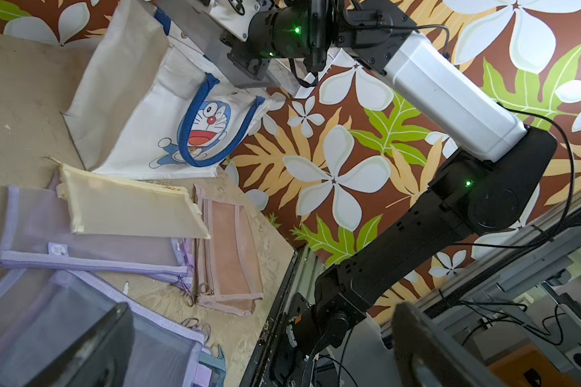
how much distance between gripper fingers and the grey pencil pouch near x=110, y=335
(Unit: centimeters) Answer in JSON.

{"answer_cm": 5}

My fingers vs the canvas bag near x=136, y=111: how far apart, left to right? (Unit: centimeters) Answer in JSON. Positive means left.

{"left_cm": 19}

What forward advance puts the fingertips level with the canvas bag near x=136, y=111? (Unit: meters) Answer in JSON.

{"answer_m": 0.33}

